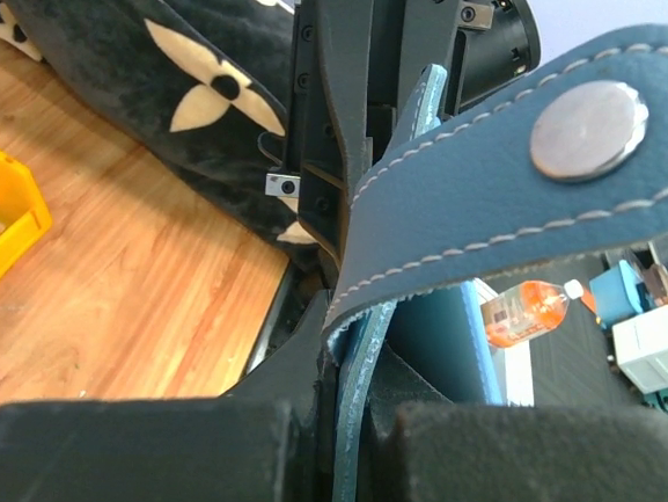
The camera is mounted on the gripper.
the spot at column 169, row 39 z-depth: 18.4 inches.
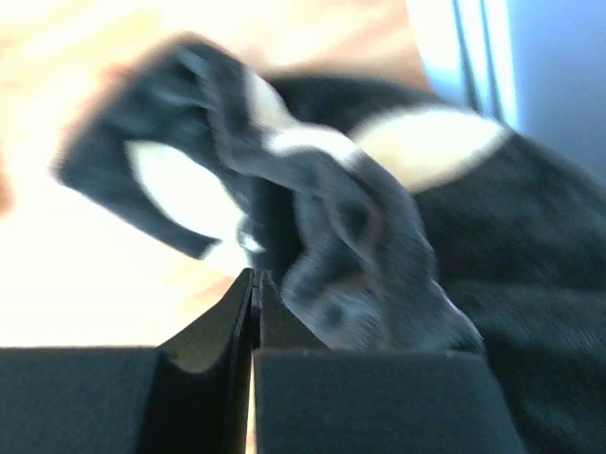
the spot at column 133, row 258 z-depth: 8.7 inches.
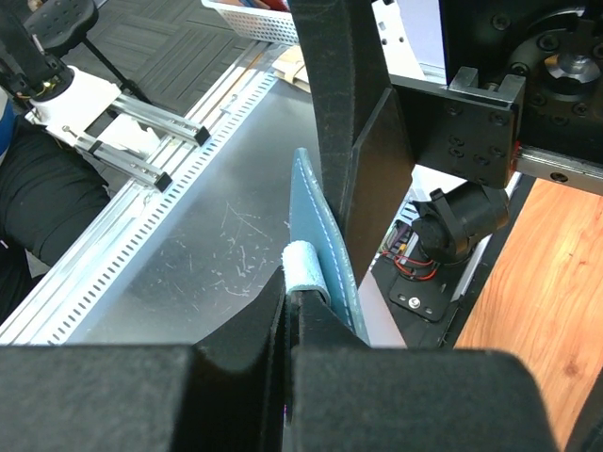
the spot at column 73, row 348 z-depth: 1.4 inches.
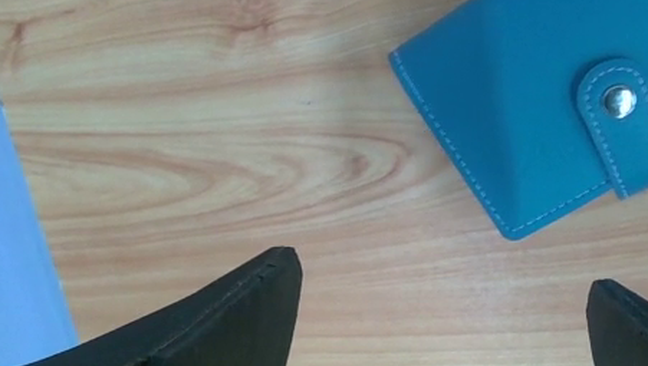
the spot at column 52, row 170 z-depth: 10.5 inches.
